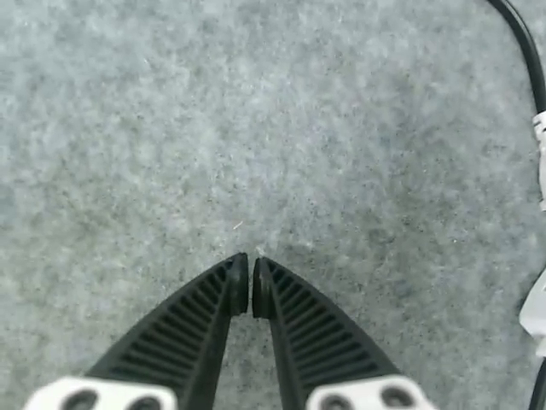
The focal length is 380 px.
Input: What's the distance between pixel (55, 46) and pixel (65, 97)? I need it in mm.
Output: 17
Input: distance pixel (257, 155) and pixel (209, 95)
I need it in mm.
Output: 26
Input: Estimate, in the real 3D scene, the distance from pixel (383, 80) to pixel (147, 73). I need it in mm.
Output: 85
